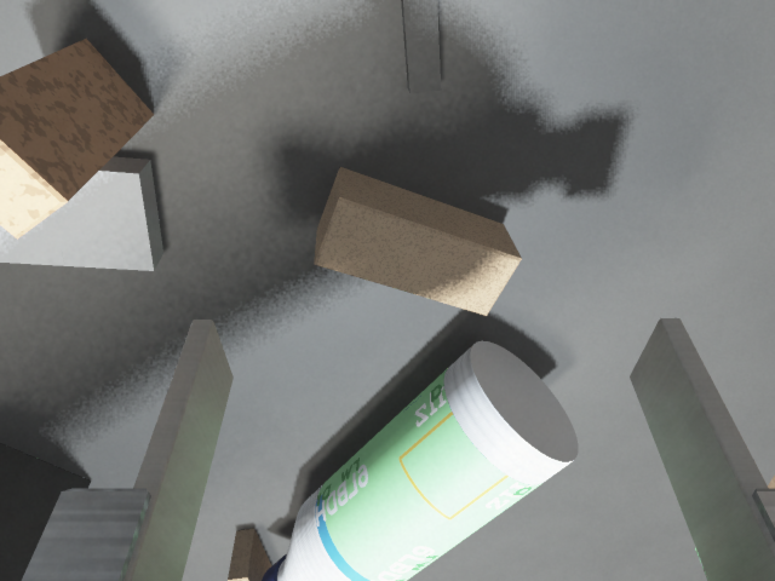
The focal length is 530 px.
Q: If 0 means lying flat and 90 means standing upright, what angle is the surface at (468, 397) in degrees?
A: 71
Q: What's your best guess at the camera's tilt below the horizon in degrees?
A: 55
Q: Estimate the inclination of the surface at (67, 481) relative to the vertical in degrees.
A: 0
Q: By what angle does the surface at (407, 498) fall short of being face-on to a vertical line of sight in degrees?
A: 42
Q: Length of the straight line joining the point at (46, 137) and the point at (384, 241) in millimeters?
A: 89
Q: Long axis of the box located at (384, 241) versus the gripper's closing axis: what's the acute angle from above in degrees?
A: 22
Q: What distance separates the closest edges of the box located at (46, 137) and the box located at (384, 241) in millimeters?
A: 58
